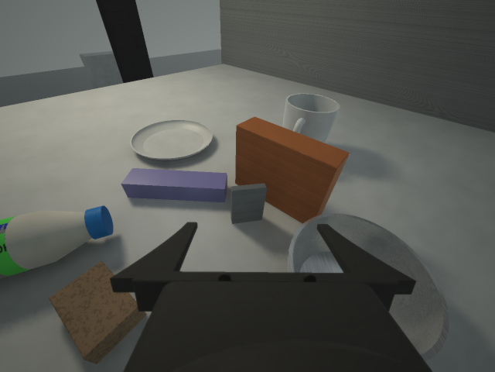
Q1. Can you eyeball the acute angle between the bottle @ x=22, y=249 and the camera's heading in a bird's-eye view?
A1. roughly 62 degrees

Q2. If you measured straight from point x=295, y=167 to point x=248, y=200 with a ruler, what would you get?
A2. roughly 6 centimeters

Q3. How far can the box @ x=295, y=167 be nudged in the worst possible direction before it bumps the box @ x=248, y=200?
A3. roughly 2 centimeters

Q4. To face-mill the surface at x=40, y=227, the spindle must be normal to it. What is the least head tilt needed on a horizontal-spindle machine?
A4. roughly 60 degrees

